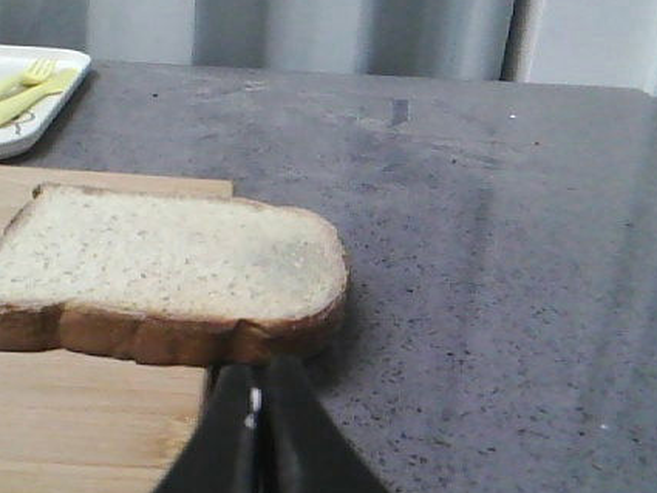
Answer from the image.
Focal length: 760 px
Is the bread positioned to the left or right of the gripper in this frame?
Left.
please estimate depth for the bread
27.4 cm.
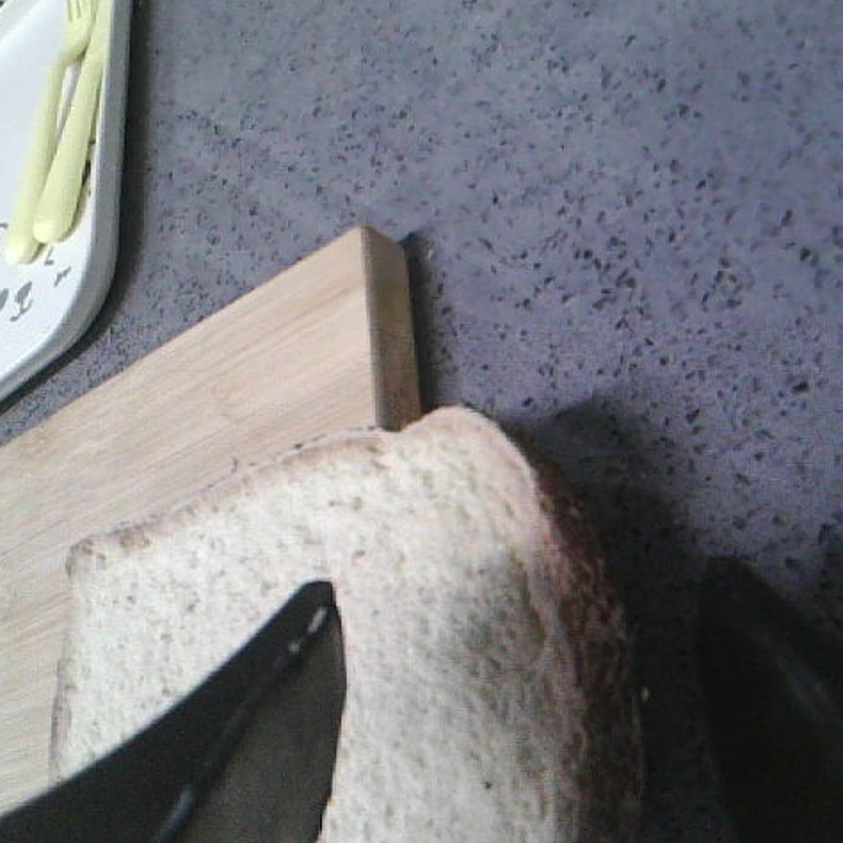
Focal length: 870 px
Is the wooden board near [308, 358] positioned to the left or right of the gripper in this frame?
Left.
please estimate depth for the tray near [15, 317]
35.7 cm.
